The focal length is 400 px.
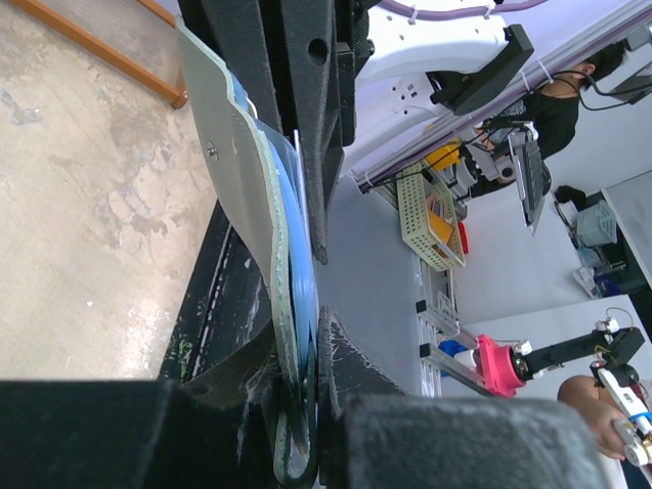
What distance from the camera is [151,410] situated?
0.111ft

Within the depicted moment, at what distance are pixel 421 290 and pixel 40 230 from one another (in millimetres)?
828

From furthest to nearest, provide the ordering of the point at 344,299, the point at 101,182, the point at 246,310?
the point at 344,299
the point at 246,310
the point at 101,182

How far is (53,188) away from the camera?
1.461 feet

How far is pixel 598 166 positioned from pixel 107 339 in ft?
11.680

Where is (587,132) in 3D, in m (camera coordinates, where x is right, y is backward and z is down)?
(1.882, -2.823, -0.807)

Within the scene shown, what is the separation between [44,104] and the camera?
0.477m

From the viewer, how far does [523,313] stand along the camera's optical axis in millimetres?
2814

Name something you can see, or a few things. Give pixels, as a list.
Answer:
- teal cover [237,174]

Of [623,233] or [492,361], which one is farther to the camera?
[623,233]

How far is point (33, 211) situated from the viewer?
421mm

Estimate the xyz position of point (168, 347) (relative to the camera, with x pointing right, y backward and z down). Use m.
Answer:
(-0.189, -0.478, 0.124)

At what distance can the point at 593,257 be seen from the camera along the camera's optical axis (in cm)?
283.0

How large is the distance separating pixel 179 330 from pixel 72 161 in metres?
0.241

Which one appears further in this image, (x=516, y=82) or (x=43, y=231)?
(x=516, y=82)

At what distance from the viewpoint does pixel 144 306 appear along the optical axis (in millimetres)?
470

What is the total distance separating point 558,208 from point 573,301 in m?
0.801

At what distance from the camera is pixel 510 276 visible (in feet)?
9.924
